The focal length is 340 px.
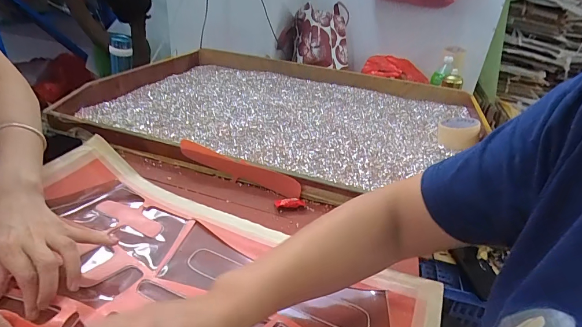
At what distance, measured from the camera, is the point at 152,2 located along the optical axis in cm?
138.7

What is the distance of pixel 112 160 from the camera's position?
1.832 feet

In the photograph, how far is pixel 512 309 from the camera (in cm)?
25.3

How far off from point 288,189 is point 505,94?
1.769m

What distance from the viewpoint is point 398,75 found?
1.308m

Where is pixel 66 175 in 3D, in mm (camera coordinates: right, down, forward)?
(-334, 18, 509)

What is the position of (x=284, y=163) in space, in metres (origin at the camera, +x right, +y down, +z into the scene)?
(-0.012, 0.001, 0.684)

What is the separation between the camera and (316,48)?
1.196 metres

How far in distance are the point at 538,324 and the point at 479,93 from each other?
1.399 metres

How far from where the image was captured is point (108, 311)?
0.366m

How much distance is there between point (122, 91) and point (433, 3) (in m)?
1.042

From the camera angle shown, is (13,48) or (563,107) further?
(13,48)

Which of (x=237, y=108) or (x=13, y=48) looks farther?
(x=13, y=48)

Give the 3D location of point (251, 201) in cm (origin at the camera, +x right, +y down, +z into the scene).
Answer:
(-6.6, 6.3, 56.6)

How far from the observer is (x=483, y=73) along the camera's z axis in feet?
4.495

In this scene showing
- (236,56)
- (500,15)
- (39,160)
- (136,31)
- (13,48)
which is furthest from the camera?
(13,48)

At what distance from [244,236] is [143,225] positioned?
14.6 cm

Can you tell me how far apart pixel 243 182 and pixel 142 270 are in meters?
0.231

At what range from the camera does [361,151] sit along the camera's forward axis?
2.452 feet

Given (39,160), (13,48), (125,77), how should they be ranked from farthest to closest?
(13,48), (125,77), (39,160)

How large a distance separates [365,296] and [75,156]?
0.470m

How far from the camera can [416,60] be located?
1.314 m

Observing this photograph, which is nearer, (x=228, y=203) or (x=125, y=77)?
(x=228, y=203)
